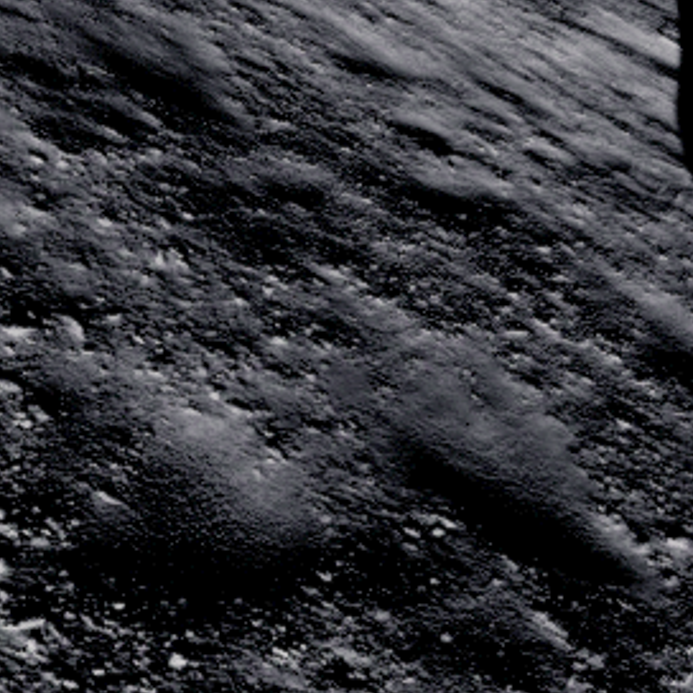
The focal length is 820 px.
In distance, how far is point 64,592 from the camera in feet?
9.89

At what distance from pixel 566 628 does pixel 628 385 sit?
2.15 m

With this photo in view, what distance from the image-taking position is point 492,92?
28.0ft

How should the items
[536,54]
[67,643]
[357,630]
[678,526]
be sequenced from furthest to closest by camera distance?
[536,54] → [678,526] → [357,630] → [67,643]

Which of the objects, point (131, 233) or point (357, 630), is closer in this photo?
point (357, 630)

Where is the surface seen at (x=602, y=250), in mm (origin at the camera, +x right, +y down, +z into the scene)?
(2139, -821, 6797)

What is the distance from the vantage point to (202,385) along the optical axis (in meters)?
3.98

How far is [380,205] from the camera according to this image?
19.8 ft

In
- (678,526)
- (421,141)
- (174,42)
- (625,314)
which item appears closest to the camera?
(678,526)

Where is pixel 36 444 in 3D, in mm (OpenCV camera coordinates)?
(-1278, 392, 3393)

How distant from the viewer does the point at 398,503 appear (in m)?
3.93

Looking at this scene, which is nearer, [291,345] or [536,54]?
[291,345]

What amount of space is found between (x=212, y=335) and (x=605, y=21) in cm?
1000

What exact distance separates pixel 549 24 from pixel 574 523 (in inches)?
340

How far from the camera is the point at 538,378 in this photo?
16.9ft

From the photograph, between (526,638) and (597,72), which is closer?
(526,638)

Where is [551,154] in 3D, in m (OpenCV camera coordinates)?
(2.03, -1.93, 7.96)

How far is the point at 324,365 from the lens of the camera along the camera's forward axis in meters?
4.43

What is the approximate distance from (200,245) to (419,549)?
2.18 metres

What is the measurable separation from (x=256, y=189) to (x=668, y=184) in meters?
4.95

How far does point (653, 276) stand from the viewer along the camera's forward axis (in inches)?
267

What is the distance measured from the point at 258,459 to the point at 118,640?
1051 mm

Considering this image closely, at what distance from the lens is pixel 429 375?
4.72 metres
